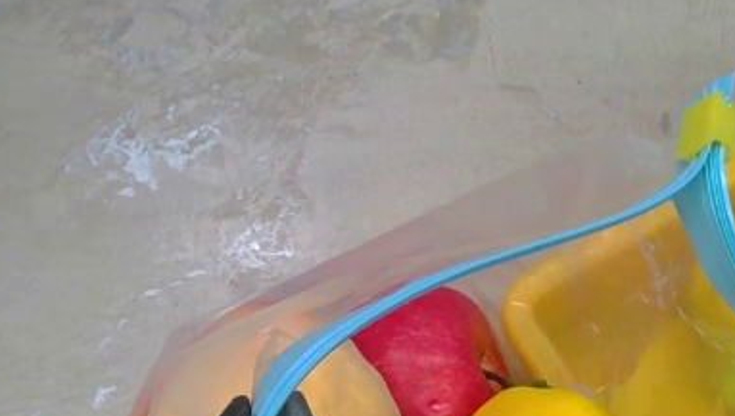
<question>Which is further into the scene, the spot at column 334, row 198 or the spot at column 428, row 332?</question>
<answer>spot at column 334, row 198</answer>
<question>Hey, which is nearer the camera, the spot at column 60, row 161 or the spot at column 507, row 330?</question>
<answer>spot at column 507, row 330</answer>
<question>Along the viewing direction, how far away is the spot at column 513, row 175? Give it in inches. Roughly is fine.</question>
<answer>15</answer>
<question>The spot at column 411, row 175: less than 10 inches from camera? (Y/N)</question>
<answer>N</answer>
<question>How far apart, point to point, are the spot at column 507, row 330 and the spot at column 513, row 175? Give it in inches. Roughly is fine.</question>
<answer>4</answer>
